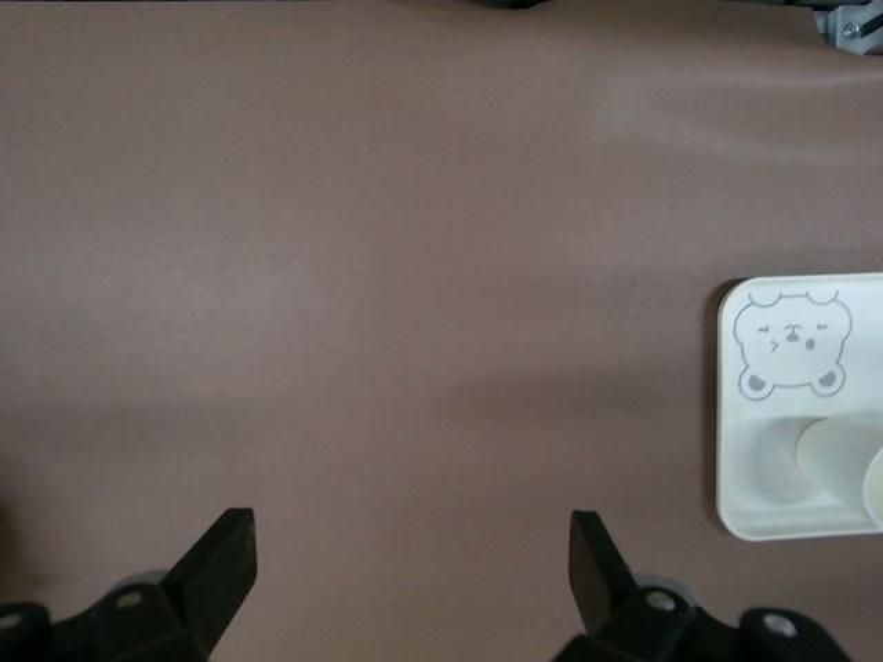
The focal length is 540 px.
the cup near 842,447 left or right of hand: right
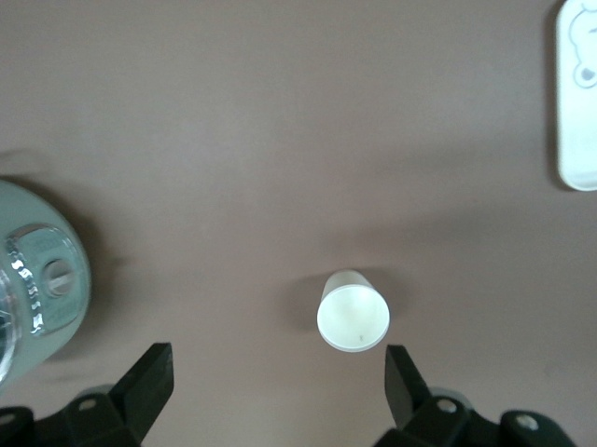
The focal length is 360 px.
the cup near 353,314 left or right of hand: right
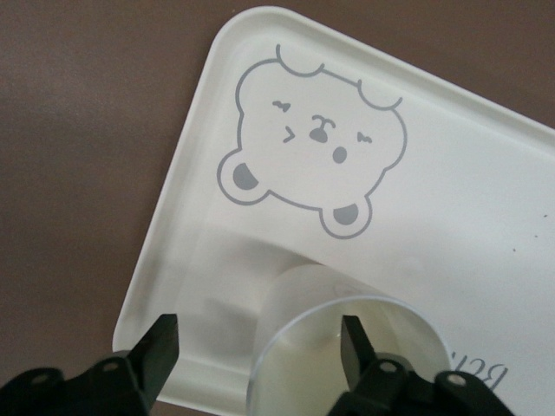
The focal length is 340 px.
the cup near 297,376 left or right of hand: right
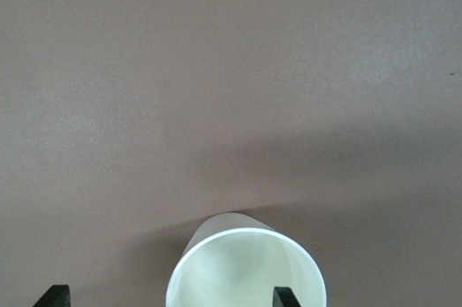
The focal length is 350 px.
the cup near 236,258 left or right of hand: right
